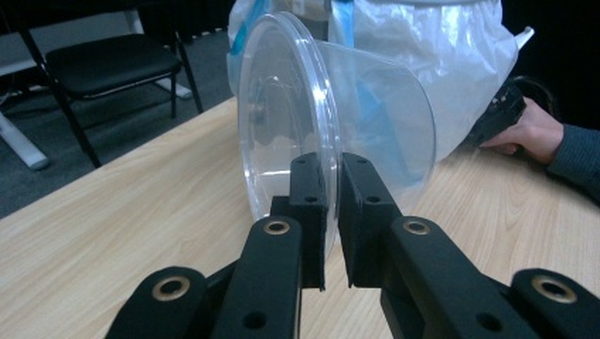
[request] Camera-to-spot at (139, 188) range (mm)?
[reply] 391
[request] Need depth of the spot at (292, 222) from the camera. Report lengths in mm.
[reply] 75
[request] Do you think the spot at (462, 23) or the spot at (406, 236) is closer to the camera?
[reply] spot at (406, 236)
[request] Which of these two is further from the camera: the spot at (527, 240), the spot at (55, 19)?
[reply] spot at (55, 19)
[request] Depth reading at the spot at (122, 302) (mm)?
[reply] 284
